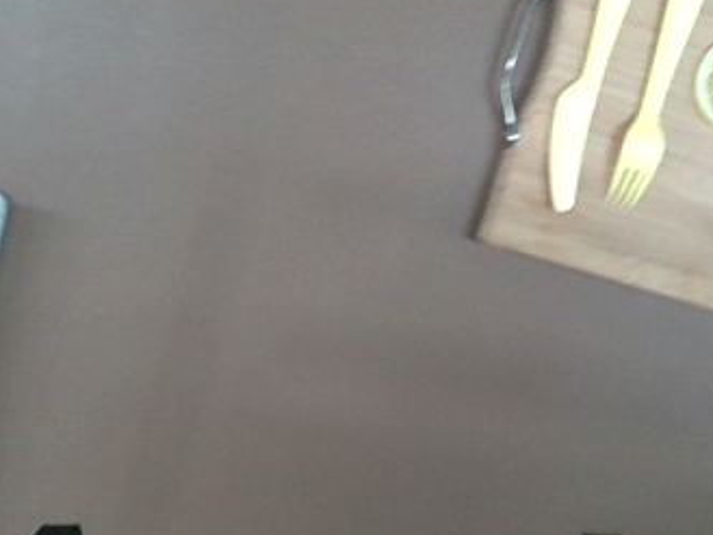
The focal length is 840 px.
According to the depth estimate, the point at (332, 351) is 53.3 cm from the camera.
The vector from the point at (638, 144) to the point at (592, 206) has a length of 4.8 cm.
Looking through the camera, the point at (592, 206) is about 52.9 cm away.
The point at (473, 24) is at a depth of 50.8 cm.
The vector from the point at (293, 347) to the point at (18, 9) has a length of 25.2 cm.
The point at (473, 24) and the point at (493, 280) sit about 16.0 cm from each other.
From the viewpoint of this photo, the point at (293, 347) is 52.9 cm away.
